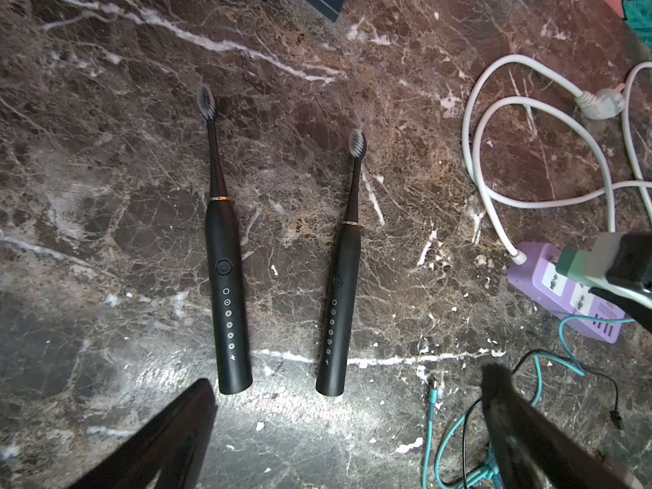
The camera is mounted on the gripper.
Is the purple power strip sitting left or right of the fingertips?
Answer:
Right.
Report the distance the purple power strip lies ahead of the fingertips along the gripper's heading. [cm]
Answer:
17.6 cm.
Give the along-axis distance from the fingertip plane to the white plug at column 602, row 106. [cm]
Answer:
30.5 cm.
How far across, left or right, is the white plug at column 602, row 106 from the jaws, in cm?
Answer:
Right 31.4 cm.
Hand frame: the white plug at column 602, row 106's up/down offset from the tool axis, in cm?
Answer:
Up 7.1 cm.
